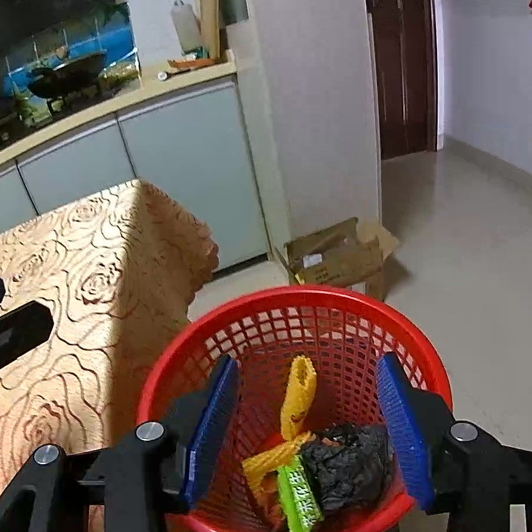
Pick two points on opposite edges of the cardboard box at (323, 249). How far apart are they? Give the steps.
Physical size ≈ 29.3 cm
Opposite edges: (288, 243), (385, 261)
Size in the image = √((385 − 288)² + (261 − 243)²) = 99 px
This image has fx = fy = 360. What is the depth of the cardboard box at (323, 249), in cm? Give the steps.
Distance = focal length × physical size ÷ size in the image = 360 × 29.3 ÷ 99 = 106.5 cm
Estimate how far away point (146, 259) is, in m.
0.438
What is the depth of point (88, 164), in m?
0.924
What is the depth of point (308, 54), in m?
0.783
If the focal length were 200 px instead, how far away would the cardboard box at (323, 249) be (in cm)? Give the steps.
Distance = focal length × physical size ÷ size in the image = 200 × 29.3 ÷ 99 = 59.2 cm
